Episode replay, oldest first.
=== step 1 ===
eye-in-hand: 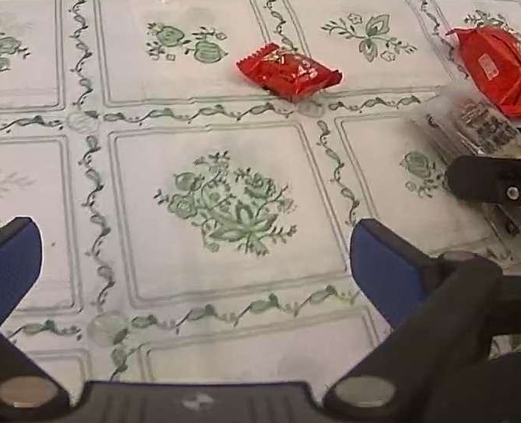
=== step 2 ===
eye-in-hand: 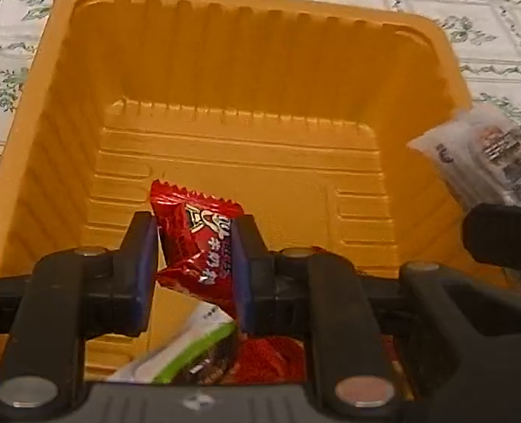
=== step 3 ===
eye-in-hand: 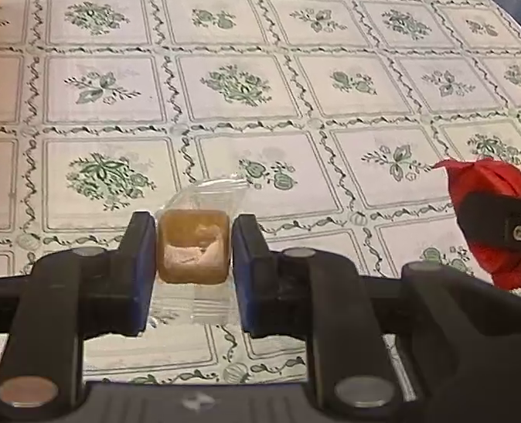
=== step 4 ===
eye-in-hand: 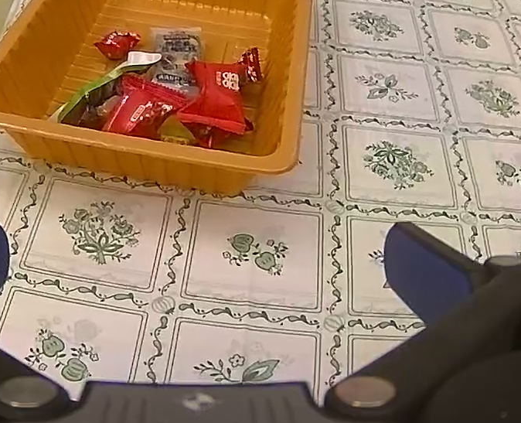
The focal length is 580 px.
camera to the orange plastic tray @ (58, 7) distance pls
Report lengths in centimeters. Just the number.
42.1
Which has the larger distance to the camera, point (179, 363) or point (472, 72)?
point (472, 72)
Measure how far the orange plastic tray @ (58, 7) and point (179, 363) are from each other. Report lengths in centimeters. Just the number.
29.2
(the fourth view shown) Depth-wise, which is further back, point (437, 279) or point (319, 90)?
point (319, 90)
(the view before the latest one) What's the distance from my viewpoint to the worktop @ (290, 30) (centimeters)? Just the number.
49.5
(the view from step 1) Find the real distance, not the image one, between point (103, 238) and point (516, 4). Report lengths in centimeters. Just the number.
31.9
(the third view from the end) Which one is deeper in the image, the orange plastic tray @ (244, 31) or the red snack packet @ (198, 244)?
orange plastic tray
